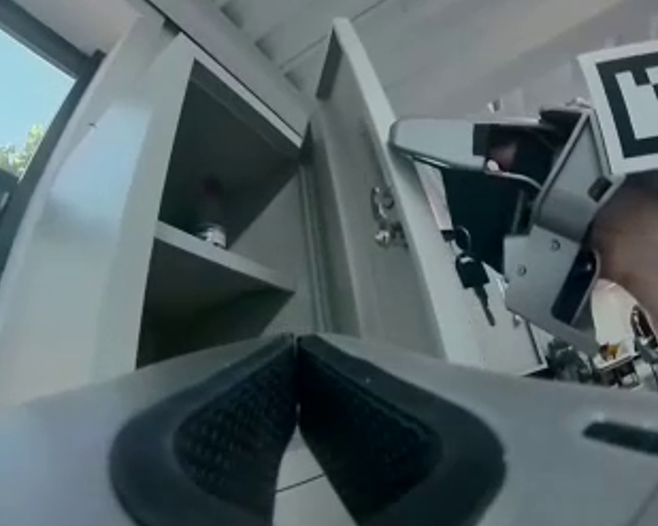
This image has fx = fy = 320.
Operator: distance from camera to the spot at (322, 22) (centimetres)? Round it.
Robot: approx. 122 centimetres
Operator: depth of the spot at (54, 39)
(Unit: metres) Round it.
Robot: approx. 0.74 metres
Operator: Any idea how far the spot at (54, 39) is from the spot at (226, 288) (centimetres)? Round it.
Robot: approx. 123 centimetres
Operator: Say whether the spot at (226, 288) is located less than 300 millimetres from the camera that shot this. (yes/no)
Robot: no
